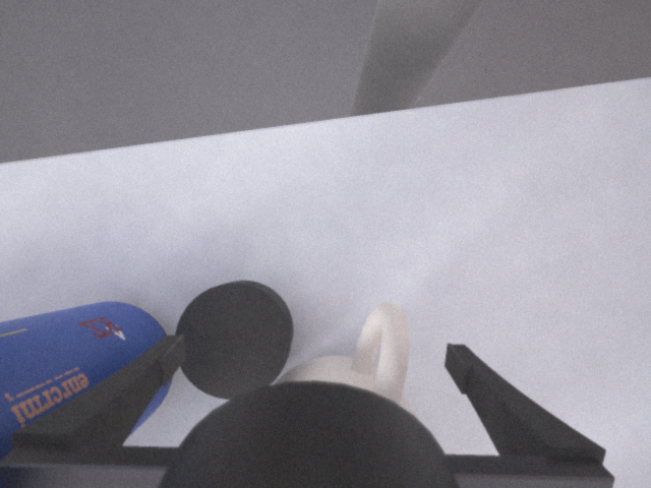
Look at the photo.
How far sideways must you move the gripper to be aligned with the cap @ (235, 339) (millimeters)?
=> I'd say 38 millimetres to the left.
How far away is the can @ (68, 359) from the hand's fingertips (millimeters)?
=> Distance is 85 millimetres.
Measure how far the point at (365, 121) is from the gripper's fingertips. Measure in millimeters.
=> About 125 millimetres from the point at (365, 121).
how far till the fingertips are even with the cap @ (235, 339)
Measure in millimeters.
=> 17 millimetres from the fingertips.
left/right + up/down from the gripper's centerline to the point at (644, 250)
Measure in millimeters.
=> 185 millimetres to the right and 28 millimetres up.
How much distance separates the camera from the point at (644, 250) (millimeters)?
=> Looks like 183 millimetres.
how far ahead along the gripper direction is the point at (329, 309)
Measure in millimeters.
=> 43 millimetres or so.
